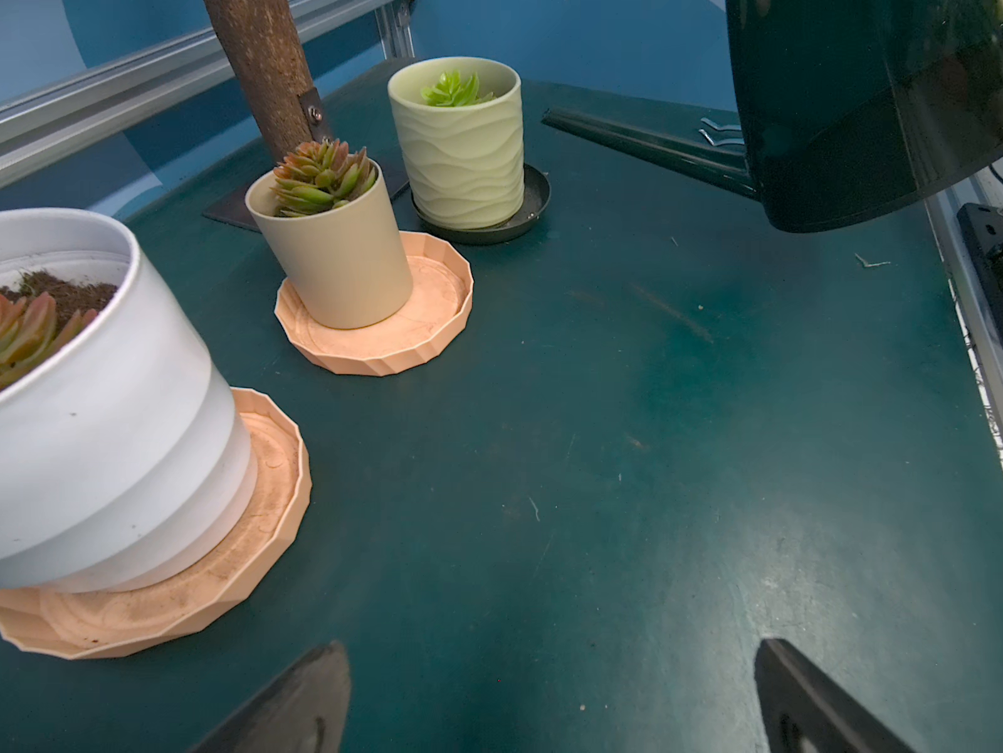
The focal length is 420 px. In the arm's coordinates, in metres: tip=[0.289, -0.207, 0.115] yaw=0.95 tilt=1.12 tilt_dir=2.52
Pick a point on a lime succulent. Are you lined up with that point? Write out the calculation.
Lime succulent: at (454, 91)
Where the gripper would land if lowered vertically: (554, 691)
Gap right in the picture: about -0.082 m
Gap up in the picture: about 0.389 m
Picture right, in the arm's axes = (cos(yaw), sin(yaw)) = (cos(0.95), sin(0.95)) = (0.582, 0.813)
Picture up, in the arm's axes = (-sin(yaw), cos(yaw)) = (-0.813, 0.582)
Move = gap right * picture right + gap up * picture up = -0.082 * (0.582, 0.813) + 0.389 * (-0.813, 0.582) = (-0.364, 0.160) m
Target = tip + move = (0.289, -0.207) + (-0.364, 0.160) = (-0.075, -0.047) m
Distance to move = sqrt((-0.364)^2 + 0.160^2) = 0.398 m
Lined up (within 0.02 m)? 0.398 >= 0.02, so no
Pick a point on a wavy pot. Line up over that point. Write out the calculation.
Wavy pot: at (463, 162)
Where the gripper would land if lowered vertically: (554, 691)
Gap right in the picture: about -0.071 m
Gap up in the picture: about 0.324 m
Picture right, in the arm's axes = (cos(yaw), sin(yaw)) = (cos(0.95), sin(0.95)) = (0.582, 0.813)
Picture up, in the arm's axes = (-sin(yaw), cos(yaw)) = (-0.813, 0.582)
Move = gap right * picture right + gap up * picture up = -0.071 * (0.582, 0.813) + 0.324 * (-0.813, 0.582) = (-0.305, 0.131) m
Target = tip + move = (0.289, -0.207) + (-0.305, 0.131) = (-0.016, -0.076) m
Distance to move = sqrt((-0.305)^2 + 0.131^2) = 0.332 m
Lined up already (within 0.02 m)? 0.332 >= 0.02, so no
